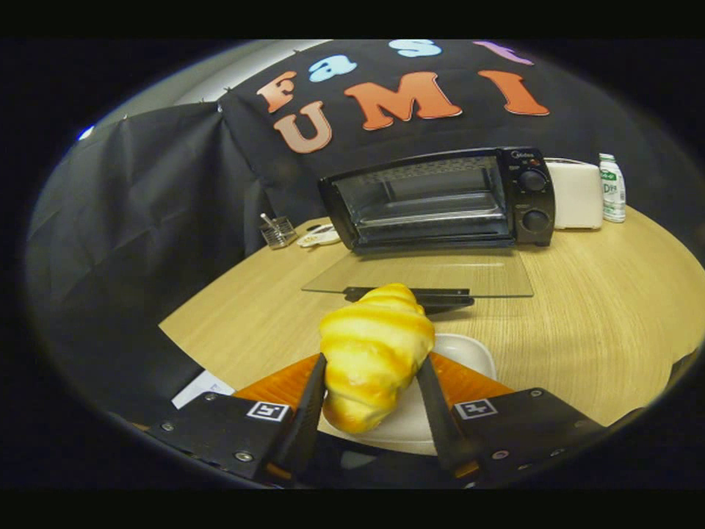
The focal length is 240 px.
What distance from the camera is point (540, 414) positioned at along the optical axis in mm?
46

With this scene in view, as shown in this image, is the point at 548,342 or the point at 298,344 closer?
the point at 548,342

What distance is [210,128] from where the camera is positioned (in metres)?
0.899

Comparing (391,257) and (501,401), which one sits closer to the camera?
(501,401)

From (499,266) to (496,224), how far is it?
0.075m

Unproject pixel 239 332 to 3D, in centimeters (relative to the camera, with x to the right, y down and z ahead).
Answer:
(-19.5, 12.9, 36.1)

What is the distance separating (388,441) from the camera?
0.431 ft

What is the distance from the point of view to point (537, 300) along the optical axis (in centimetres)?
20.8

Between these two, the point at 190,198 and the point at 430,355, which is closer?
the point at 430,355

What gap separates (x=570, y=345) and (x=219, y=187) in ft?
4.318

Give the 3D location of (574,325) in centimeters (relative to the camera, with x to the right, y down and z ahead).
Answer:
(22.3, 6.8, 15.6)

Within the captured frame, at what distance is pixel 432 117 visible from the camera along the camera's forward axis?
0.664 metres

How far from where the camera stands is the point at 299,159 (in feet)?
3.329

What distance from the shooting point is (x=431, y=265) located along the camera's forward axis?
34.9 centimetres

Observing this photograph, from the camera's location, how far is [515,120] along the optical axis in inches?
20.53

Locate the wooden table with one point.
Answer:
[595,316]

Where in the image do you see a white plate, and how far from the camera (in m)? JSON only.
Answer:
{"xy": [470, 349], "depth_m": 0.189}

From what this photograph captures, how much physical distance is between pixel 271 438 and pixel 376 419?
75mm

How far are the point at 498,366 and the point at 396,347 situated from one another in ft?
0.407
